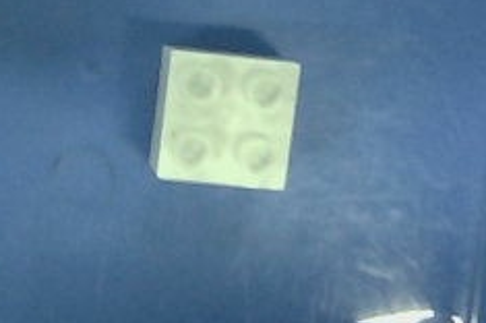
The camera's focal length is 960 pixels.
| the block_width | 3.4 centimetres |
